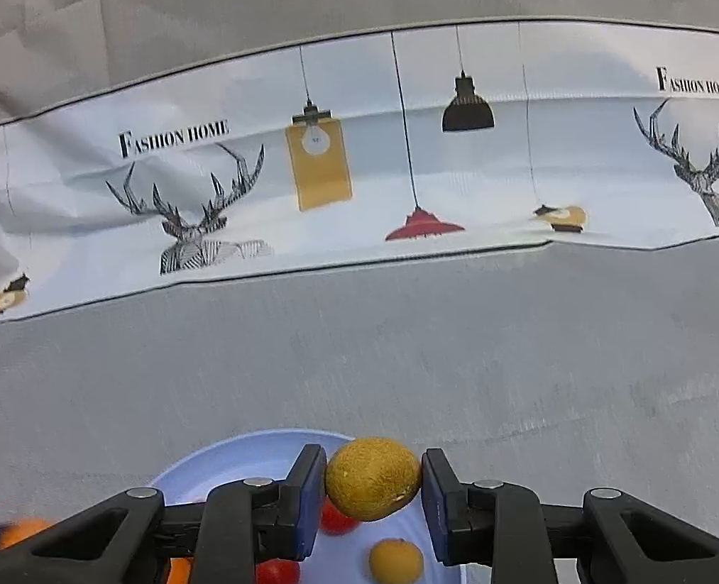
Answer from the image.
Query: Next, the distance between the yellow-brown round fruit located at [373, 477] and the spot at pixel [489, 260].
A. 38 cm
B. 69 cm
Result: A.
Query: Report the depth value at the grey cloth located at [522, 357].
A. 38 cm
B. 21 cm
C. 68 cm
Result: A.
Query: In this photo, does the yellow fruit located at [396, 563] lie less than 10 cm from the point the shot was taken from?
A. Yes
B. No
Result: B.
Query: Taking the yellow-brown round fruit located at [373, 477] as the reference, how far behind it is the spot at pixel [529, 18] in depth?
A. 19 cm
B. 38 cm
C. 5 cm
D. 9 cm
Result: B.
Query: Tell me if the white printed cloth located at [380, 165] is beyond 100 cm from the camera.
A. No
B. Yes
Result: A.
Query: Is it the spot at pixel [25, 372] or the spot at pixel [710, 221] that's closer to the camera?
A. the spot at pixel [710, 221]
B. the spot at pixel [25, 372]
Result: B.
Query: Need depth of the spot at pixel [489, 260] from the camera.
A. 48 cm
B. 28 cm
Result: A.
